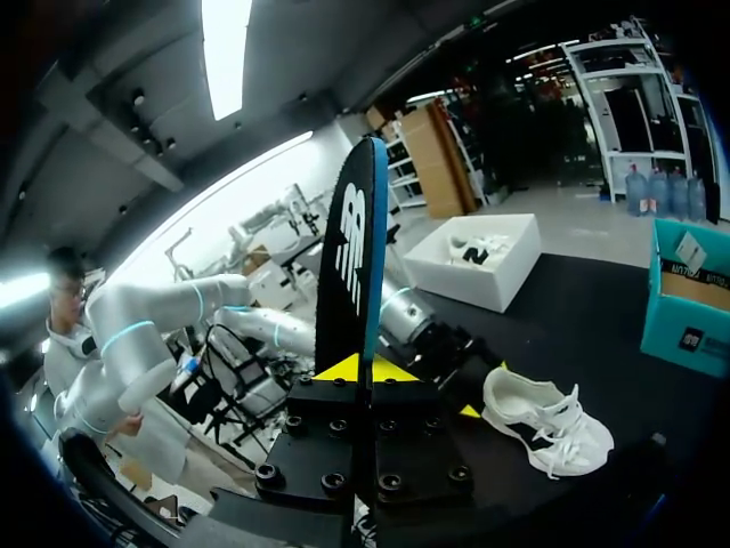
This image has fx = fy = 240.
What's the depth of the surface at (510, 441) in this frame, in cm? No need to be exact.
29 cm
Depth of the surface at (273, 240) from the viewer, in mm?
4169 mm
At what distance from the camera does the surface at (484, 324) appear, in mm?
573 mm
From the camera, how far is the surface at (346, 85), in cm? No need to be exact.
389 cm
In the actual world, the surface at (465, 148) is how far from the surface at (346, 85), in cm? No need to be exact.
289 cm
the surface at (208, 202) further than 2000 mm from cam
Yes
